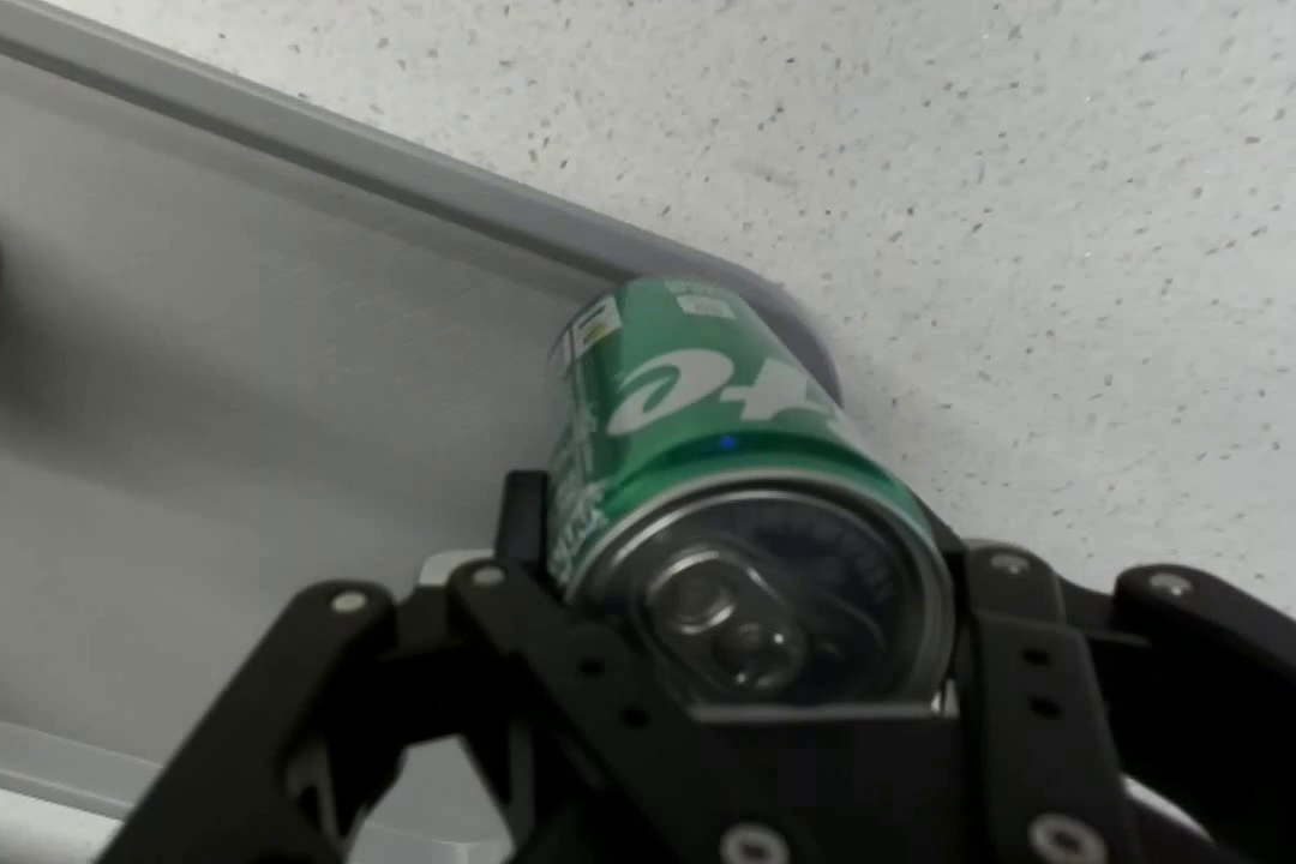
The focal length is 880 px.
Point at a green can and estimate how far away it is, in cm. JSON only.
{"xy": [744, 538], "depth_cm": 11.5}
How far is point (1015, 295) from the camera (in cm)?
23.8
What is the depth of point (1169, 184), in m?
0.22
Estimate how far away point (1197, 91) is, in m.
0.21
